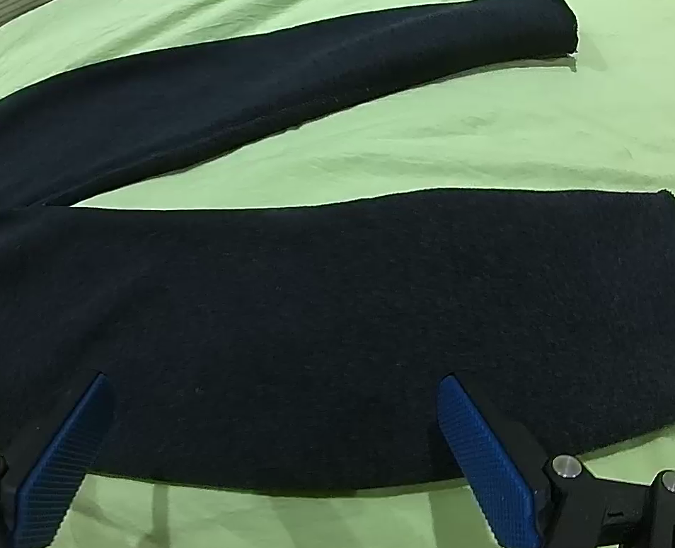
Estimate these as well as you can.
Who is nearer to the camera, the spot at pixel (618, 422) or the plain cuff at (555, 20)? spot at pixel (618, 422)
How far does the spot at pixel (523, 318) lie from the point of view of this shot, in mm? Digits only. 151
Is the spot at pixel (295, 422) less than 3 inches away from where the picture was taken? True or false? False.
